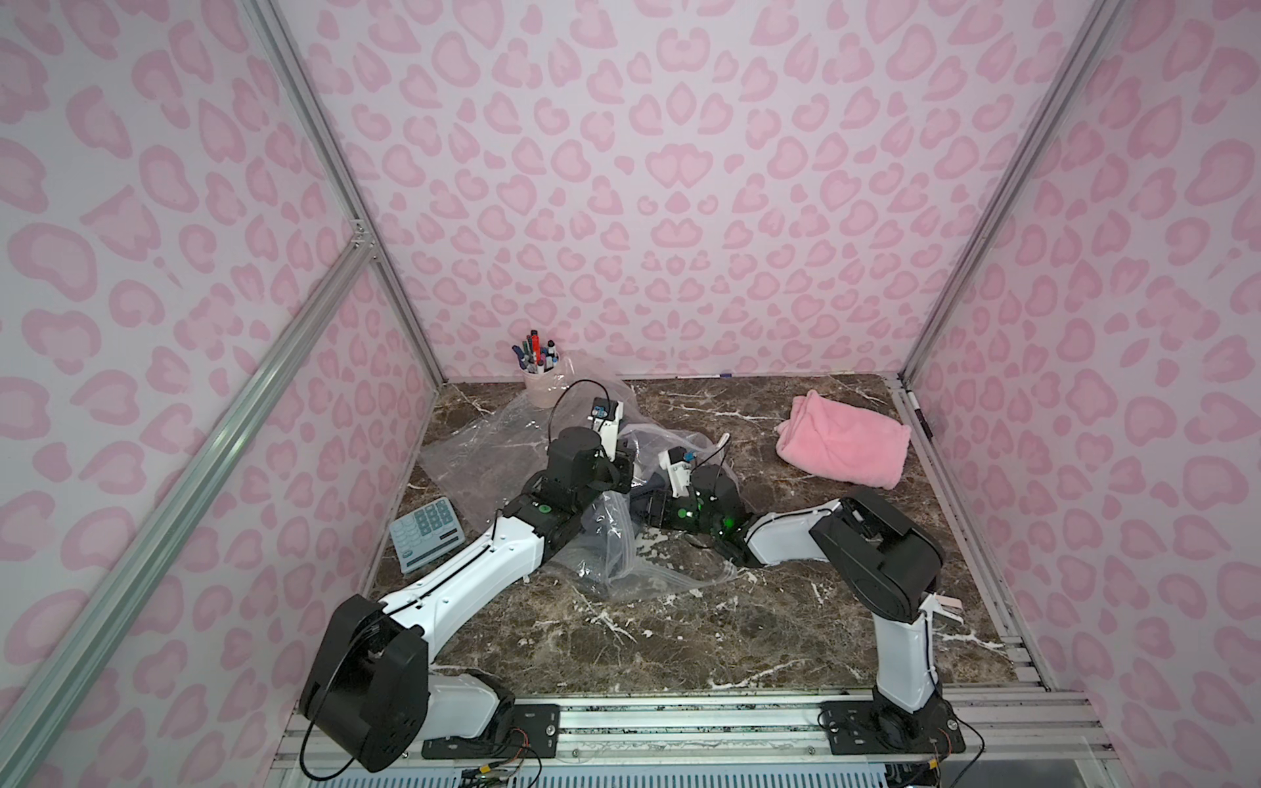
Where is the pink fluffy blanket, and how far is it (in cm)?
(831, 439), 106.2 cm
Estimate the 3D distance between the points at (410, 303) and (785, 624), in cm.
101.1
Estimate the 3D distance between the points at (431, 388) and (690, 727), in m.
0.97
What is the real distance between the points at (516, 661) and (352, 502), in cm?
44.1
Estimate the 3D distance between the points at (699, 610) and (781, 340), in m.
0.66
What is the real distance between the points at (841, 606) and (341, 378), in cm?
99.8
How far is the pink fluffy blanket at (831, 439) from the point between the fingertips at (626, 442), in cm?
48.8
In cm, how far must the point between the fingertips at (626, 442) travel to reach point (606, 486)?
16.7
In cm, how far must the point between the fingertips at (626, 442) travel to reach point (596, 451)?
20.4
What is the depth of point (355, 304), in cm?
94.7
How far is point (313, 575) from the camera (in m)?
0.83
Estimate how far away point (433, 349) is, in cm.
120.3
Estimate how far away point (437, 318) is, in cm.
113.5
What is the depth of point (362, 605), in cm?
44.6
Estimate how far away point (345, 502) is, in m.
0.92
